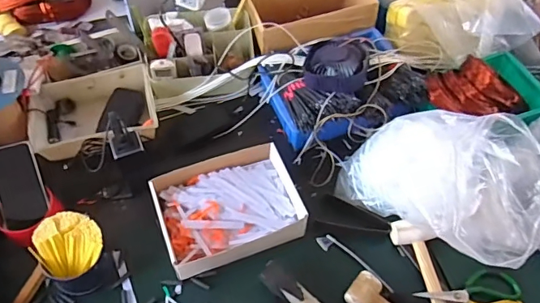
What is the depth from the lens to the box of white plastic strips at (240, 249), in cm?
84.7
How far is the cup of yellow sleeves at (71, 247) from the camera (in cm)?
76.9
